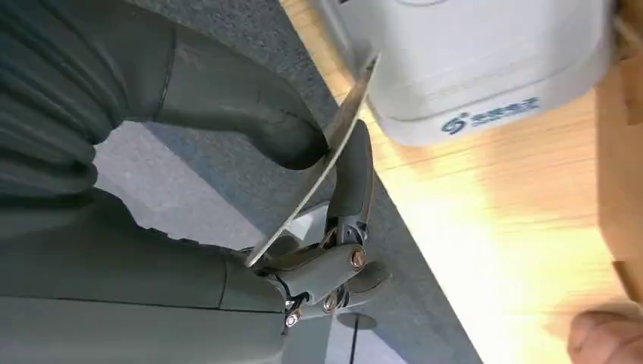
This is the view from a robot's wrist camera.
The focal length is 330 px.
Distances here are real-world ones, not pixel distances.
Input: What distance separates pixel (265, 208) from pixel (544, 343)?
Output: about 1.258 m
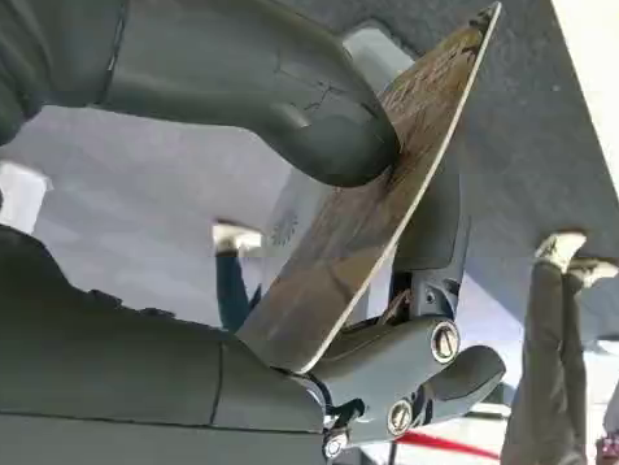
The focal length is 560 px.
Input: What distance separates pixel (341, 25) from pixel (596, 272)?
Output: about 1.575 m
